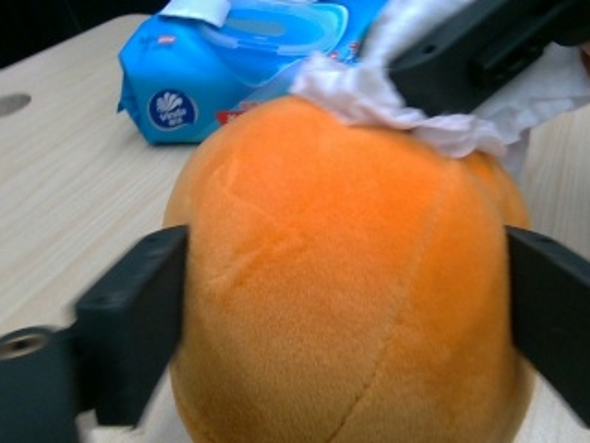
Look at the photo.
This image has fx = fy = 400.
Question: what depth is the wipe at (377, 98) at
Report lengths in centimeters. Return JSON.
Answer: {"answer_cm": 9.6}

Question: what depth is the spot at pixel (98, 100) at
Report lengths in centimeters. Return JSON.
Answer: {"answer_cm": 37.2}

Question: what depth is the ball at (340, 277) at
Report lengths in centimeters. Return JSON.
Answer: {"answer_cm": 7.3}

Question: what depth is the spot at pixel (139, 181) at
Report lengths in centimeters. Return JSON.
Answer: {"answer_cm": 27.6}

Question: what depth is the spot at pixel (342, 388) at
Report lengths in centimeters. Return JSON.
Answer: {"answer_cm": 6.8}

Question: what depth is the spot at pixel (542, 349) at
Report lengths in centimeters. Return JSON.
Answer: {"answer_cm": 7.3}

